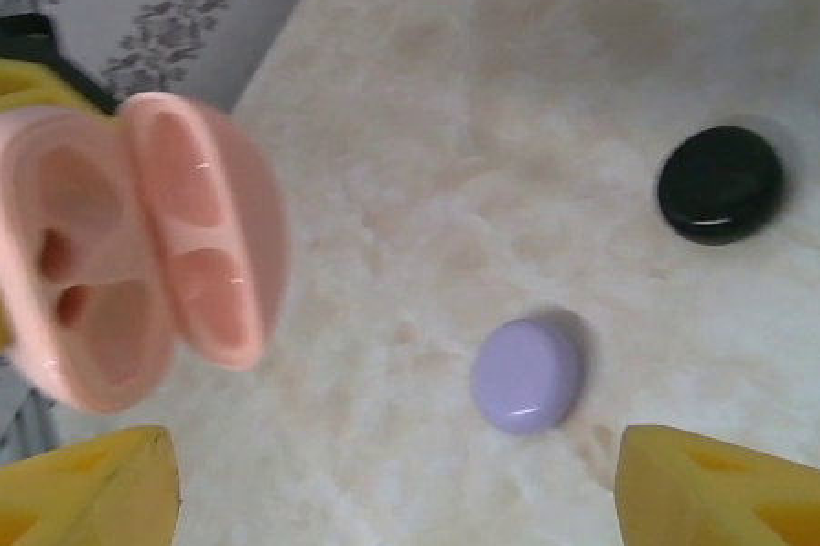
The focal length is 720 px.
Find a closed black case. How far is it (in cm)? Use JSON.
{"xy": [720, 184], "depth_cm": 27.5}
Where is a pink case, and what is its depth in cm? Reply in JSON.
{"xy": [119, 246], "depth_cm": 11.1}
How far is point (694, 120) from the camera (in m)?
0.320
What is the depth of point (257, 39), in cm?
75.7
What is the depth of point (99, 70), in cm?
68.4
